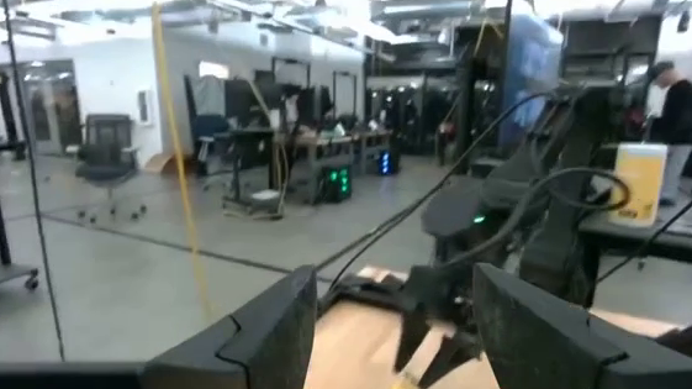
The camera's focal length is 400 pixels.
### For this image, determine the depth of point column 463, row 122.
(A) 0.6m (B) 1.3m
B

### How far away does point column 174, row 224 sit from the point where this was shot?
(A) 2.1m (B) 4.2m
B

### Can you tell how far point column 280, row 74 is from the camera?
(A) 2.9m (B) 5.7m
B

